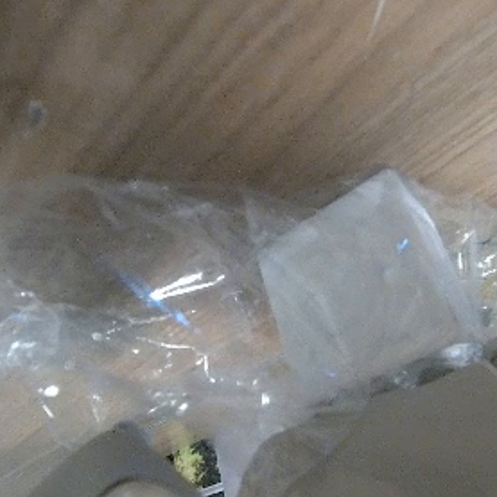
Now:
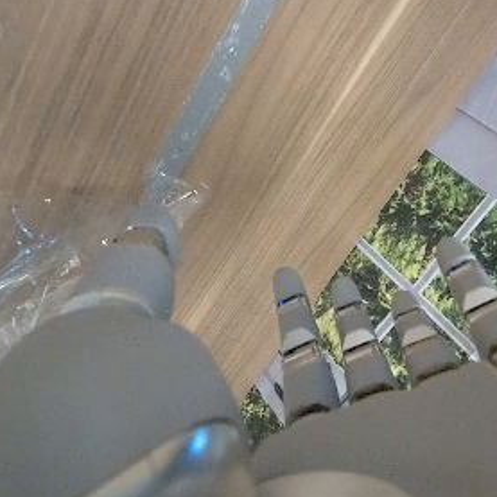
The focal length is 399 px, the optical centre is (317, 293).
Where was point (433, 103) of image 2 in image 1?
out of view
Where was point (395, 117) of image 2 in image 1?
out of view
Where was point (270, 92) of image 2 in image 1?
out of view
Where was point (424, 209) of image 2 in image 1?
out of view
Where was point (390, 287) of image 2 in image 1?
out of view
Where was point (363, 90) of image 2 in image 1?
out of view
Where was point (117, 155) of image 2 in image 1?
out of view
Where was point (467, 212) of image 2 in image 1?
out of view
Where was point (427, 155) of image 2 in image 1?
out of view
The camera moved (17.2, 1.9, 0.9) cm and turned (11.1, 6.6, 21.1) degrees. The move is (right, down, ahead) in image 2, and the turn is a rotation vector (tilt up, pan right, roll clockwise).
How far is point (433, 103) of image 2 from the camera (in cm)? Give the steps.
Match in image 1: out of view, so can't triangulate
Estimated depth ≈ 37.7 cm
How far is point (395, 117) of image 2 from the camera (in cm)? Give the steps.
Match in image 1: out of view, so can't triangulate
Estimated depth ≈ 34.7 cm
